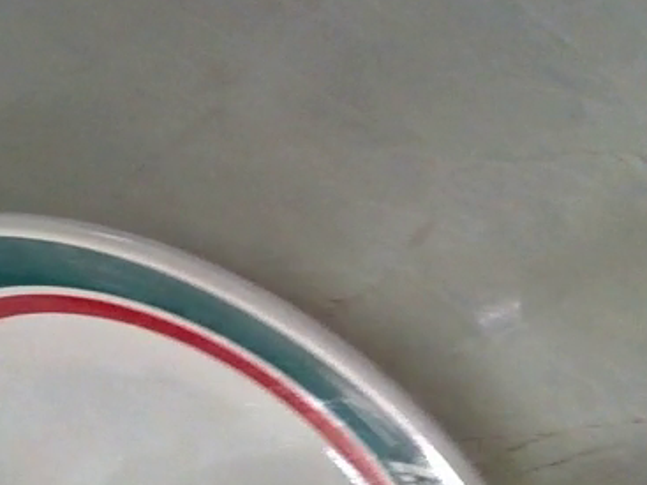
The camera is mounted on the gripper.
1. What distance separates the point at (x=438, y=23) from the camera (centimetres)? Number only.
9.8
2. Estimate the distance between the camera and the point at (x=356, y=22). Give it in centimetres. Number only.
10.1
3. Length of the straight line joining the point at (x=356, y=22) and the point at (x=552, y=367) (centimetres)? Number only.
6.3
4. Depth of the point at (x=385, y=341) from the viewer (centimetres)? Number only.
12.2
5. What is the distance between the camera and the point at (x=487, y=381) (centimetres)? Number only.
12.0
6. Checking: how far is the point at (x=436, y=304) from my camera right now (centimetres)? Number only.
11.6
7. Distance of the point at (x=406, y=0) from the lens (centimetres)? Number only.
9.8
